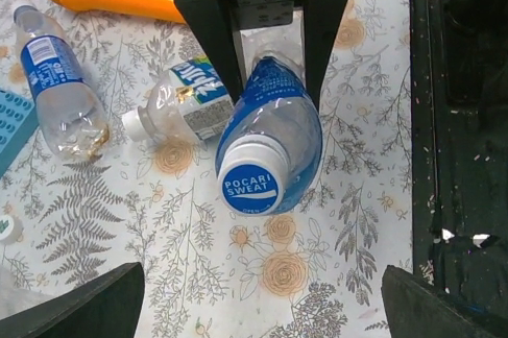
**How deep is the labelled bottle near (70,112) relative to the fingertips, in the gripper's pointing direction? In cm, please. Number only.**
26.3

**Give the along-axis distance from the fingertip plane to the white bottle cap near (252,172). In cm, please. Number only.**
4.5

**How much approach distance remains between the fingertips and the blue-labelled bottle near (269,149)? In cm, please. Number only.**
5.7

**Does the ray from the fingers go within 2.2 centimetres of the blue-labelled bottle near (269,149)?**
yes

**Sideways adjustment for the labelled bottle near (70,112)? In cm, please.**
19.7 to the left

